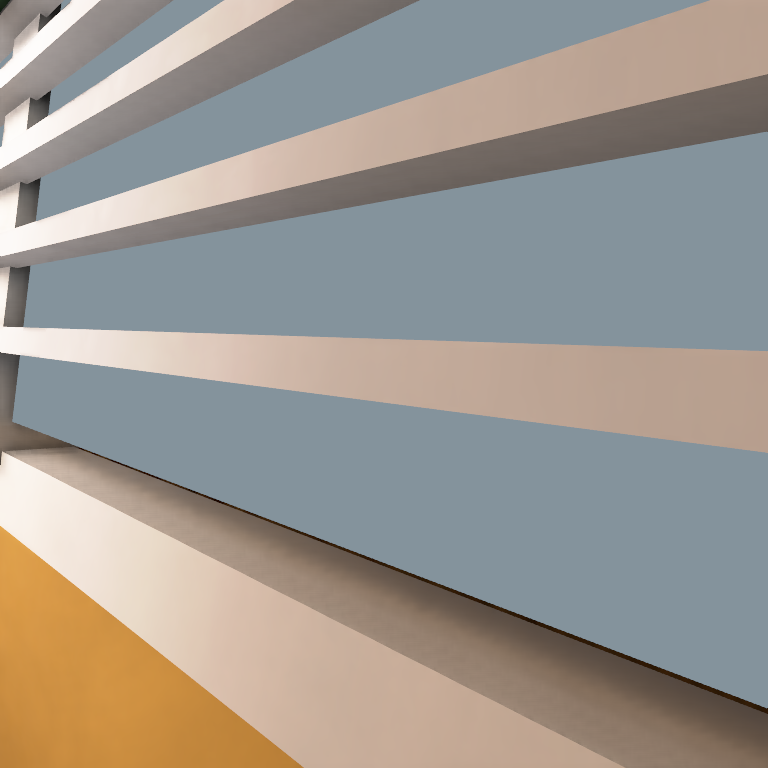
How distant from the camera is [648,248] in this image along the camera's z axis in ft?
0.407

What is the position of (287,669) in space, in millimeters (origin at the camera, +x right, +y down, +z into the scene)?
(-46, 136, 183)

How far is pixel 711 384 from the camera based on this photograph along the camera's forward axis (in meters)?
0.089

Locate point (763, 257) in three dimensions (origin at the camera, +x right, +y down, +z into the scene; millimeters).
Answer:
(109, -36, 110)

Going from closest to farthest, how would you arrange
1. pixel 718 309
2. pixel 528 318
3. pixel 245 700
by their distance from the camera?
pixel 718 309 → pixel 528 318 → pixel 245 700

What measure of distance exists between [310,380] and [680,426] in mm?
116

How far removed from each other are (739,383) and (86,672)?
2.434 feet

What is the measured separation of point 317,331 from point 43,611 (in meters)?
0.727

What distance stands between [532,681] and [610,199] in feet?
0.583

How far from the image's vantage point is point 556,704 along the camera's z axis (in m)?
0.136

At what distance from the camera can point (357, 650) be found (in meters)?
0.164

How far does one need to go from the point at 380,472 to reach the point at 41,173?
0.440 metres

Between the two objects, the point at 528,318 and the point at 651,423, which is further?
the point at 528,318

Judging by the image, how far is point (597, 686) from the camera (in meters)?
0.147

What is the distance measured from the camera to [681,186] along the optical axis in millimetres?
121

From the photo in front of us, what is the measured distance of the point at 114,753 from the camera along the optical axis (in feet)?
1.522

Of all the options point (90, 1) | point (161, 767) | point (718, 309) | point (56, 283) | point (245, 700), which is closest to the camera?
point (718, 309)

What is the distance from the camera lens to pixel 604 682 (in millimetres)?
150

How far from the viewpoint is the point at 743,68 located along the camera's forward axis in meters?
0.089

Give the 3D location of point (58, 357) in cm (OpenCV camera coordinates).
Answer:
(-22.7, -1.9, 26.8)

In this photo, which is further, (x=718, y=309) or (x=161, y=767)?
(x=161, y=767)

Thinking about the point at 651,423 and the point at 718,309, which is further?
the point at 718,309

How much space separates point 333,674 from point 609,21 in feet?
0.906
